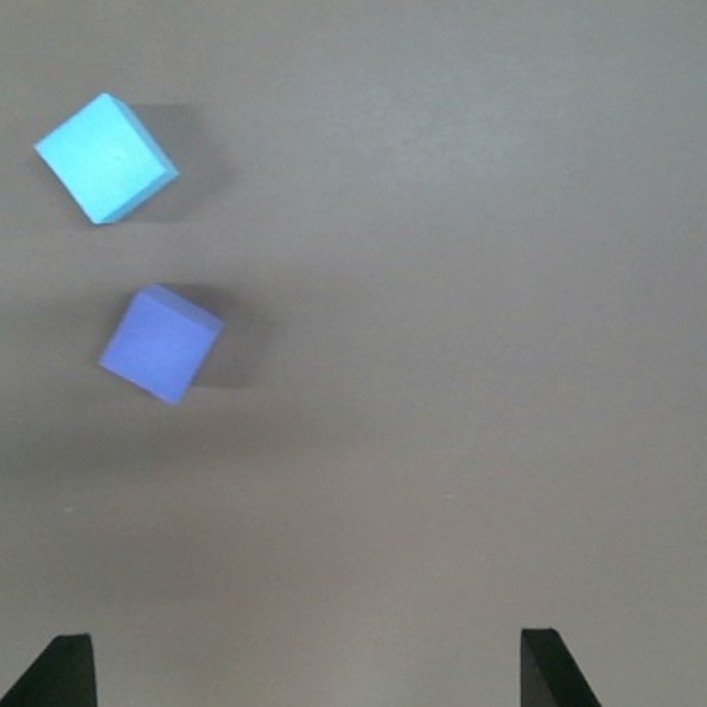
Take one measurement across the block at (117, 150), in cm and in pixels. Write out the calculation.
Physical span: about 6.4 cm
Edges: (68, 189), (146, 129)
Span in the image = sqrt((146 - 68)^2 + (189 - 129)^2) = 98 px
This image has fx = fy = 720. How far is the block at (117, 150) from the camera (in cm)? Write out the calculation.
Distance from the camera = focal length * physical span / span in the image = 720 * 6.4 / 98 = 47.0 cm
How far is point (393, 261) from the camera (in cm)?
55.0
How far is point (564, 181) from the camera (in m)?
0.543
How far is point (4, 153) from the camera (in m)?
0.515
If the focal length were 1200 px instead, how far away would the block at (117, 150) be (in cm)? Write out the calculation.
Distance from the camera = focal length * physical span / span in the image = 1200 * 6.4 / 98 = 78.4 cm
